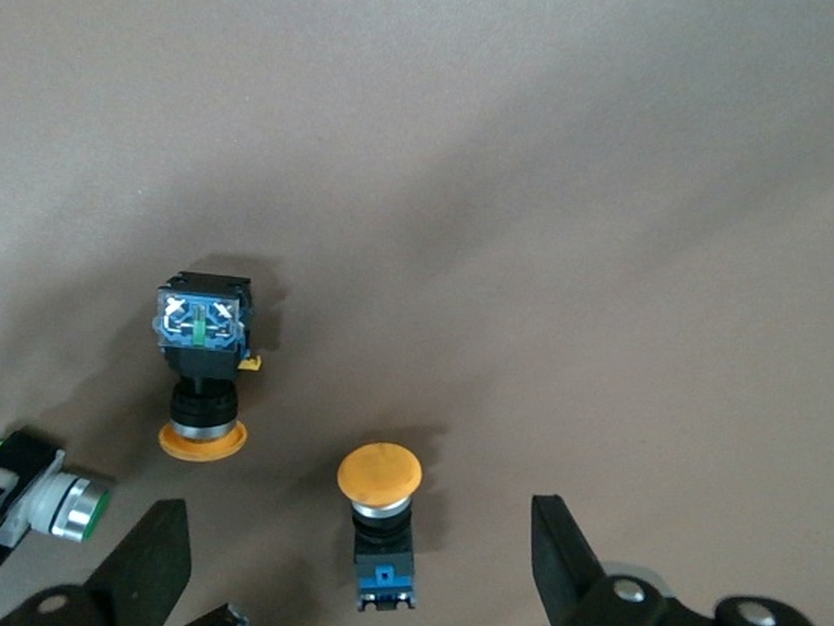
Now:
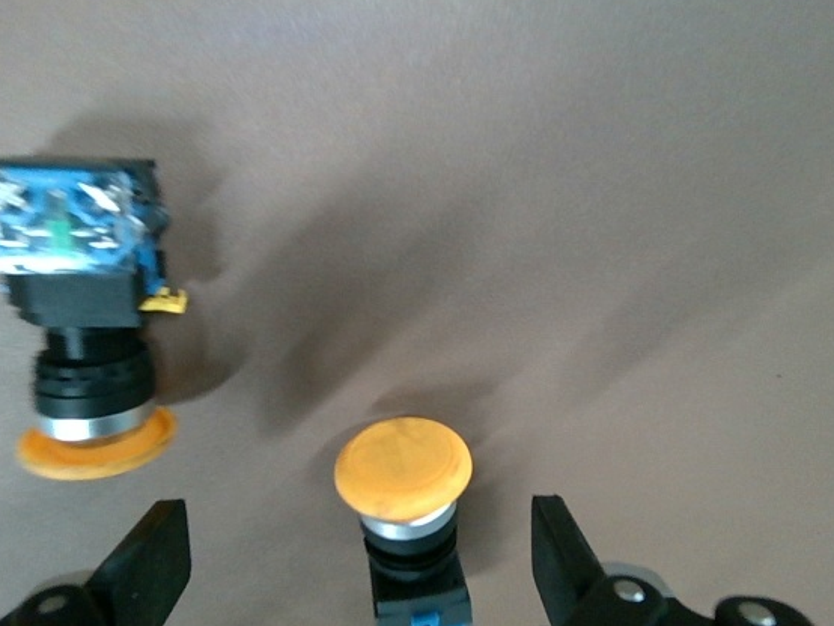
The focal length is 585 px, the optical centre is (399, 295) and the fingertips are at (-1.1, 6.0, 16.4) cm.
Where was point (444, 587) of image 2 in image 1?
[398, 550]
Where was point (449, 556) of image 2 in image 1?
[403, 531]
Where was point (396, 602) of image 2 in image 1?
[368, 556]
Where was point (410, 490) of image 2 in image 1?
[381, 489]
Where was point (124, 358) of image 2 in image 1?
[223, 394]
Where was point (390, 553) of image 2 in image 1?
[366, 525]
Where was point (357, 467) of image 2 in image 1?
[351, 471]
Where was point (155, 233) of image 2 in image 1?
[247, 324]
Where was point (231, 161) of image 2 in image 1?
[294, 283]
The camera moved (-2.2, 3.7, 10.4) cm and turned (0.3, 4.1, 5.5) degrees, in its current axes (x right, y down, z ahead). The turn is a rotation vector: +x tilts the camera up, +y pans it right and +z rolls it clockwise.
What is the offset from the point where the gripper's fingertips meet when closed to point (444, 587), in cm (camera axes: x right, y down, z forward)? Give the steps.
In image 1: (398, 550)
Lens distortion: small
Corrected for the turn = (398, 550) rotated by (-0.3, -4.1, -5.5) degrees = (381, 555)
Disparity in x = 381 - 444 = -63 px
Pixels from centre = 381 - 399 = -18 px
Depth = (focal length * move right - pixels from centre * move ahead) / disparity = (585 * (-2.2) - (-18) * 10.4) / (-63) = (-1287 - (-187.2)) / (-63) = -1099.8 / (-63) = 17.5 cm
Right of the camera = (x - centre x) * depth / focal length = (444 - 399) * 17.5 / 585 = 1.3 cm
Down from the camera = (y - centre y) * depth / focal length = (587 - 295) * 17.5 / 585 = 8.7 cm
Offset = (right, down, depth) - fingertips = (1.3, 8.7, 17.5) - (-1.1, 6.0, 16.4) = (2.4, 2.7, 1.1) cm
If I closed now, would that point be between the fingertips? no
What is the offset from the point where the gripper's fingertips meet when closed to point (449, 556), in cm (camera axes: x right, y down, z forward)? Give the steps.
In image 1: (403, 531)
Lens distortion: small
Corrected for the turn = (403, 531) rotated by (-0.3, -4.1, -5.5) degrees = (384, 535)
Disparity in x = 384 - 449 = -65 px
Pixels from centre = 384 - 399 = -15 px
Depth = (focal length * move right - pixels from centre * move ahead) / disparity = (585 * (-2.2) - (-15) * 10.4) / (-65) = (-1287 - (-156)) / (-65) = -1131 / (-65) = 17.4 cm
Right of the camera = (x - centre x) * depth / focal length = (449 - 399) * 17.4 / 585 = 1.5 cm
Down from the camera = (y - centre y) * depth / focal length = (556 - 295) * 17.4 / 585 = 7.8 cm
Offset = (right, down, depth) - fingertips = (1.5, 7.8, 17.4) - (-1.1, 6.0, 16.4) = (2.6, 1.8, 1.0) cm
If I closed now, would that point be between the fingertips? no
